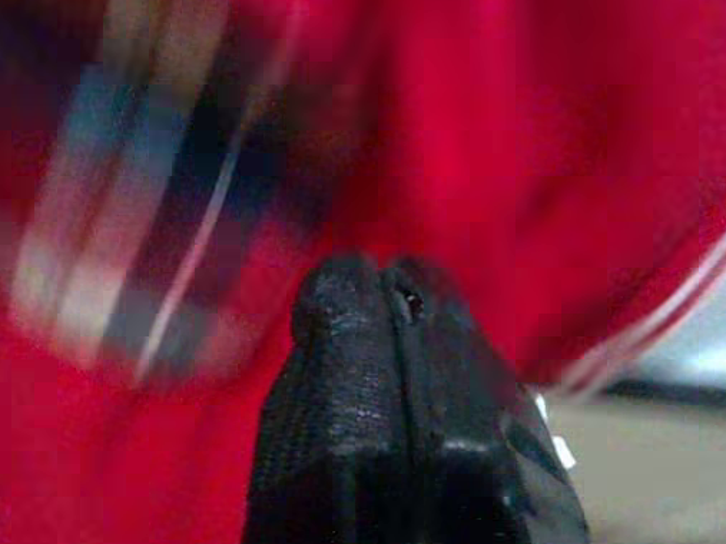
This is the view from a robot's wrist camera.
Q1. Distance of the surface at [474, 364] from the lens (m)? Leave out the unit.
A1. 0.068

Q2. what depth is the surface at [417, 425] at
Measure in m. Leave out the unit.
A2. 0.060

Q3. How far is it from the surface at [394, 269] over to the surface at [403, 362] (m)? Leave out the unit.
A3. 0.020

Q4. What's the distance from my viewpoint to the surface at [363, 367] (m)? Leave out the unit.
A4. 0.064

Q5. Compute the depth of the surface at [403, 362] in camera coordinates. Measure in m. Leave out the unit.
A5. 0.067

Q6. Is the surface at [401, 494] nearer the camera than the surface at [394, 269], or is it the reverse?
A6. surface at [401, 494]

